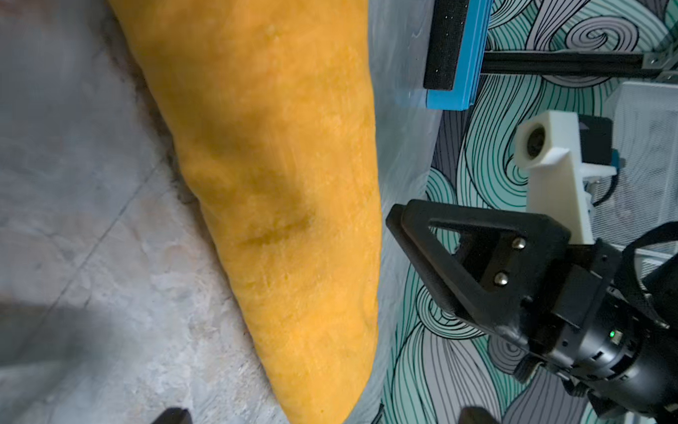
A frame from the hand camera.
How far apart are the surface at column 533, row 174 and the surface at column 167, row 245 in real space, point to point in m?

0.238

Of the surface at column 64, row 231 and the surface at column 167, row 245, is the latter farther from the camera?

yes

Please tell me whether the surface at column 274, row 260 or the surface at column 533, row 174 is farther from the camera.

surface at column 533, row 174

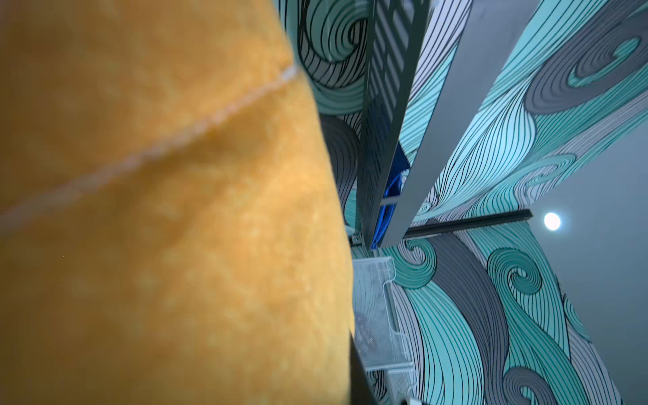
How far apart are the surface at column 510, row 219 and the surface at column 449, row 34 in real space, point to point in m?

0.716

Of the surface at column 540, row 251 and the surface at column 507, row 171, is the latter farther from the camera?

no

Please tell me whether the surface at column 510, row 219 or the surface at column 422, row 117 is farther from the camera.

surface at column 510, row 219

